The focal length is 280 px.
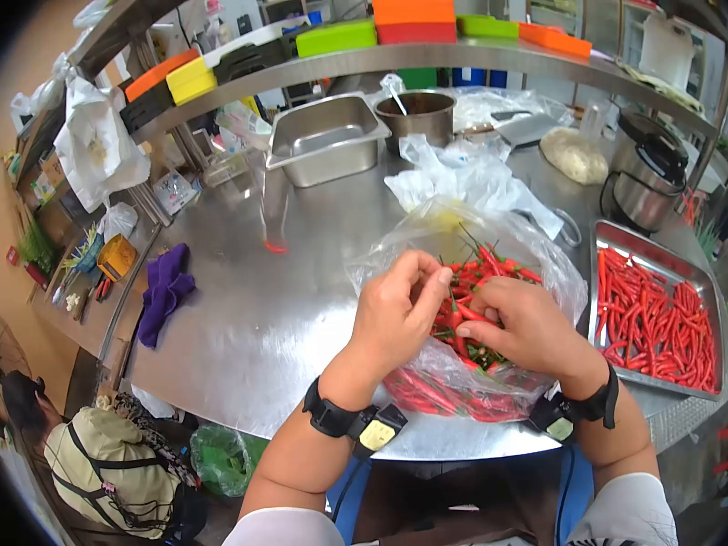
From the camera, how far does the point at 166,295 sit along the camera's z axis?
18.37 inches

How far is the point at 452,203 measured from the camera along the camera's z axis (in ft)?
1.02

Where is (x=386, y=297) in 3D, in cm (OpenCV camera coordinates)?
(1.8, 2.0, 23.1)

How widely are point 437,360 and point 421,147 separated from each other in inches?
16.13

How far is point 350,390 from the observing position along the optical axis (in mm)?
242

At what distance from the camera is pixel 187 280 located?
48.3 cm

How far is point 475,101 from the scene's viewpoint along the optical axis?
99.2cm

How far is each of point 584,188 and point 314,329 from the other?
64.9 cm

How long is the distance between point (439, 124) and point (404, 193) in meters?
0.22

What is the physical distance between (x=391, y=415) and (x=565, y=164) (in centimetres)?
63.4

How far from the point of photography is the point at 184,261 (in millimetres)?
536

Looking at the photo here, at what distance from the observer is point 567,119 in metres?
0.77

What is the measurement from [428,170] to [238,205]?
0.46m

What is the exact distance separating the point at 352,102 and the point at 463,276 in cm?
60.6

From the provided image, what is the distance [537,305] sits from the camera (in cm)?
21.0

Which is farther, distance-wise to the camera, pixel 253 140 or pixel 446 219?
pixel 253 140

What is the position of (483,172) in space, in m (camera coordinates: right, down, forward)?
(0.205, -0.173, 0.431)

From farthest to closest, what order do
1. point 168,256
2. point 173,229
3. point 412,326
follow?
point 173,229 > point 168,256 > point 412,326

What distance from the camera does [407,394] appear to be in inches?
11.63

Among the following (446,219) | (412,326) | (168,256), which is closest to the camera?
(412,326)

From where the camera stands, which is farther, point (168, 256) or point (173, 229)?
point (173, 229)

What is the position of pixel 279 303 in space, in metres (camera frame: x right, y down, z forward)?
(-0.144, 0.053, 0.461)
